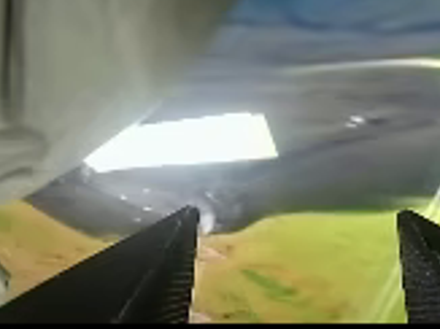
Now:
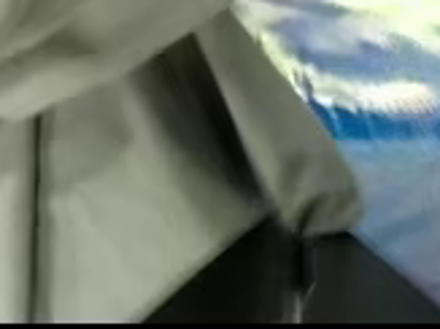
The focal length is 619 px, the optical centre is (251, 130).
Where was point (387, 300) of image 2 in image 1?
on the gripper
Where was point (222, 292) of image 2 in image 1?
on the gripper
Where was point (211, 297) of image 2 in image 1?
on the gripper
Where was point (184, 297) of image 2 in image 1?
on the gripper
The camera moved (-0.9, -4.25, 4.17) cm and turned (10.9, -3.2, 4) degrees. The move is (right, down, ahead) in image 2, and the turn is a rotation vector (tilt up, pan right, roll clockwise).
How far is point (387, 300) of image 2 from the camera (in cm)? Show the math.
In image 1: it moves with the camera, so can't triangulate
Depth ≈ 10.7 cm
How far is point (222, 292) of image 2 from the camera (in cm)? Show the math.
In image 1: it moves with the camera, so can't triangulate
Depth ≈ 10.9 cm
